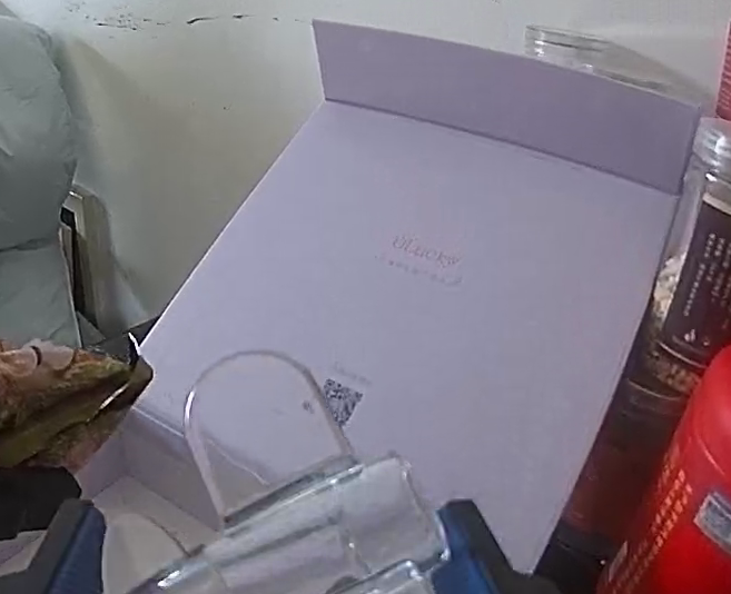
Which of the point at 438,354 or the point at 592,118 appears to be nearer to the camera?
the point at 438,354

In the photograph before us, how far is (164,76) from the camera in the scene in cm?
74.1

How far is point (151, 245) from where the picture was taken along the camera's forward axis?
0.871 metres

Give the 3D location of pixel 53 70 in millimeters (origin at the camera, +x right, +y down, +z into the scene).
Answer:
(-417, -318, 833)

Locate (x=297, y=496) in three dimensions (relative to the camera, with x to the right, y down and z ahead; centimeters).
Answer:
(-1.2, 3.6, 11.9)

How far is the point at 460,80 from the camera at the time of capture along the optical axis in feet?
1.210

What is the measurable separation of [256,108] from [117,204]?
331 millimetres

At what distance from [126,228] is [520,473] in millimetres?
759

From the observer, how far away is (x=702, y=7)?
1.240ft

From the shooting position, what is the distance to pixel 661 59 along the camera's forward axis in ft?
1.342

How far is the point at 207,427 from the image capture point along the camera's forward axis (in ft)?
1.032

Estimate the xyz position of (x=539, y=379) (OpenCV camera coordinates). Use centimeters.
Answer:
(7.8, 3.6, 29.9)

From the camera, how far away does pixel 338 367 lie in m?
0.320

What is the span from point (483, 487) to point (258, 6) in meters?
0.517

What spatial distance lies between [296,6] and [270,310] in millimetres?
368

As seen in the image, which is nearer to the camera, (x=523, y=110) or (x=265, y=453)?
(x=265, y=453)

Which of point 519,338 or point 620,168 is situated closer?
point 519,338

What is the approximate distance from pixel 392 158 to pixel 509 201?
0.074 meters

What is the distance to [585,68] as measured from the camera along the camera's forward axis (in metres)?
0.401

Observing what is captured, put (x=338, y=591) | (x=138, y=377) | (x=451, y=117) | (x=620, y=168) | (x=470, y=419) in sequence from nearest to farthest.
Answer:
1. (x=338, y=591)
2. (x=138, y=377)
3. (x=470, y=419)
4. (x=620, y=168)
5. (x=451, y=117)

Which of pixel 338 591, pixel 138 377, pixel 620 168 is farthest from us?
pixel 620 168

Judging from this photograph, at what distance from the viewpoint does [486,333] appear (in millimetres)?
316

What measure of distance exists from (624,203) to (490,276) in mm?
88
